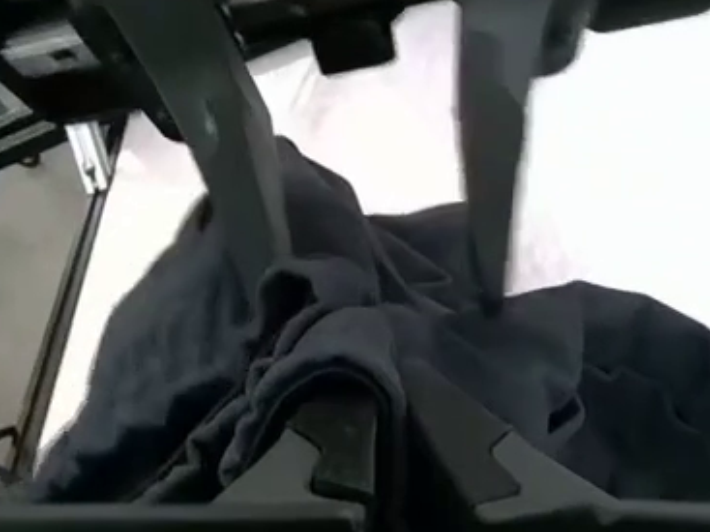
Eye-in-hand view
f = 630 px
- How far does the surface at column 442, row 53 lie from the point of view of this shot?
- approximately 461 millimetres
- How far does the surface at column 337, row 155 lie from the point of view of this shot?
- approximately 423 millimetres
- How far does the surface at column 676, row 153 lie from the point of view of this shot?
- approximately 319 millimetres
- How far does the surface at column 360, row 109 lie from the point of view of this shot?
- approximately 451 millimetres
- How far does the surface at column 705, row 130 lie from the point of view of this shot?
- approximately 323 millimetres
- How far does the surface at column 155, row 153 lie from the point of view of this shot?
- approximately 512 millimetres
